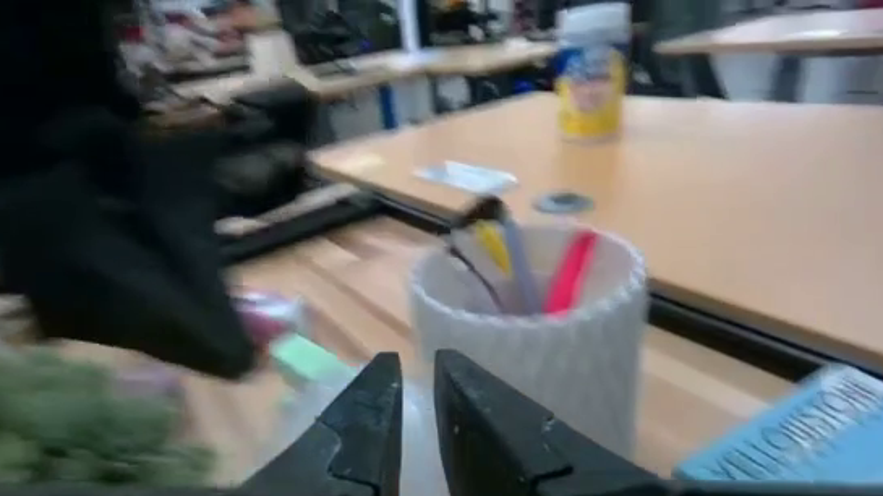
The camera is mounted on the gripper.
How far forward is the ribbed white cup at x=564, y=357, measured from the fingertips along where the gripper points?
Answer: 4 inches.
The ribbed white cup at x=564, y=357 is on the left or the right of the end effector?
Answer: Right.
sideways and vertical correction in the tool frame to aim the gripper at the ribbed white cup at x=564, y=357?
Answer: 3 inches right, 2 inches down.
